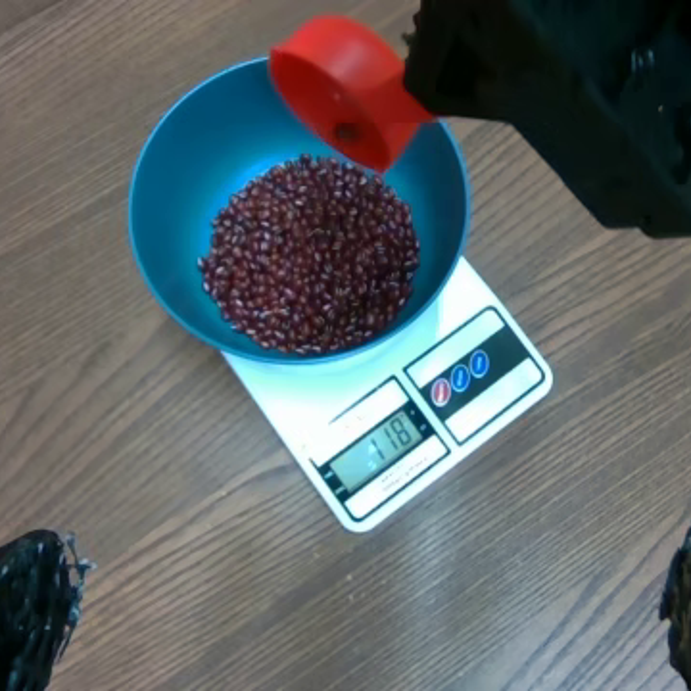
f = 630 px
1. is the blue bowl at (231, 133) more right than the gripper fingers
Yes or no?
No.
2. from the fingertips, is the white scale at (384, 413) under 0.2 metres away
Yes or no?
No.
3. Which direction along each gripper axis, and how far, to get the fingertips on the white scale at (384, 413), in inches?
It's 0.2 inches to the right, 4.7 inches down and 9.3 inches forward in the gripper's frame.
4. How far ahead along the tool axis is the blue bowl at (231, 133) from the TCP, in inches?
Close to 11.6 inches.
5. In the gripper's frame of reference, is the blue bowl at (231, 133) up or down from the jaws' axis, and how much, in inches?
The up/down move of the end effector in its own frame that lines it up with the blue bowl at (231, 133) is 1.0 inches up.
